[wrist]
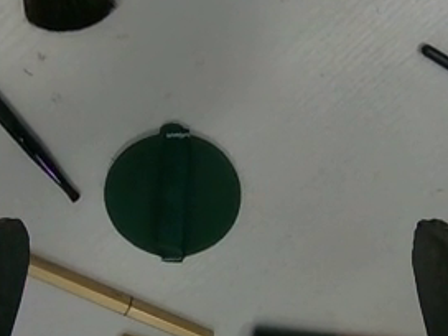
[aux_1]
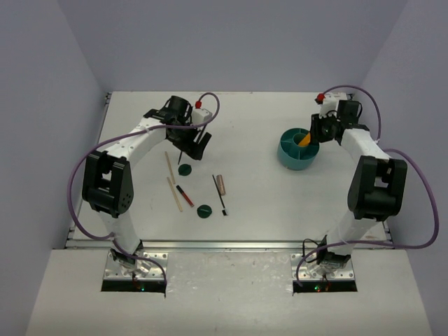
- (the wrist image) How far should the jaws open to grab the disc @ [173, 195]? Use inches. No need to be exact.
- about 2 inches
